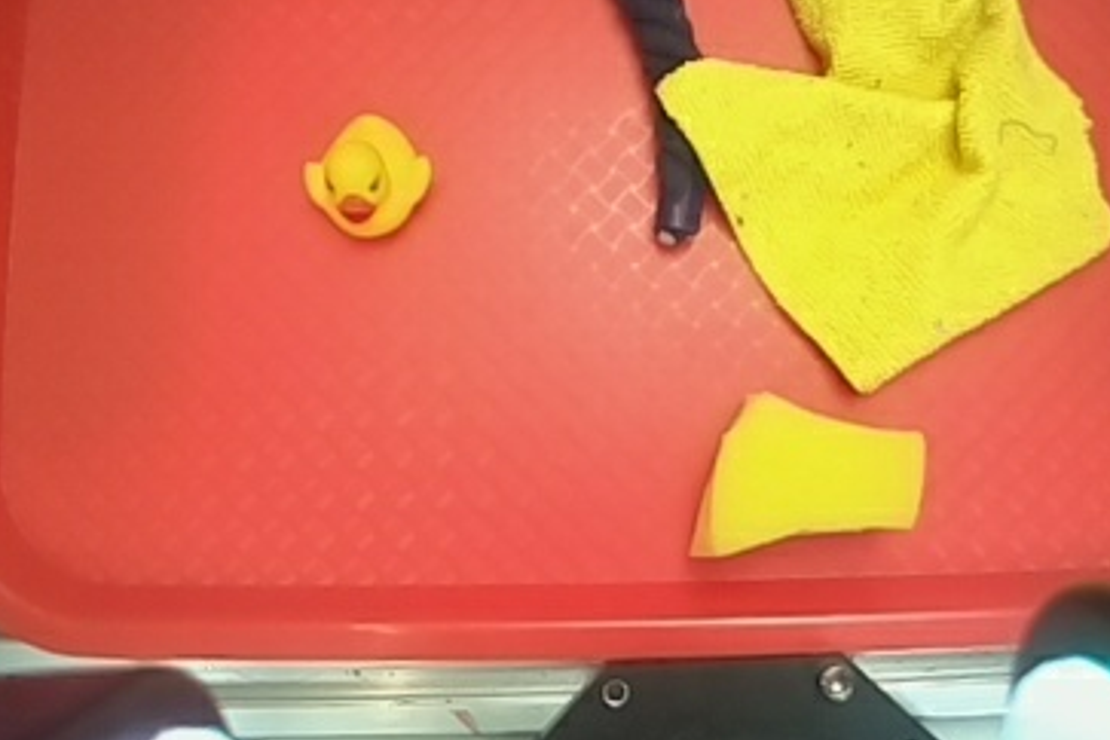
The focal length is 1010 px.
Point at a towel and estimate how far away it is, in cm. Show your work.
Pixel: (921, 114)
Endpoints: (713, 186), (1015, 1)
Apparent size = sqrt((1015 - 713)^2 + (186 - 1)^2) = 354 px
True size: about 10.4 cm
Depth = focal length * true size / apparent size = 1010 * 10.4 / 354 = 29.7 cm
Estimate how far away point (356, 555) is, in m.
0.291
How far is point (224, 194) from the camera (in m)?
0.302
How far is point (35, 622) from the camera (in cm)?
27.7
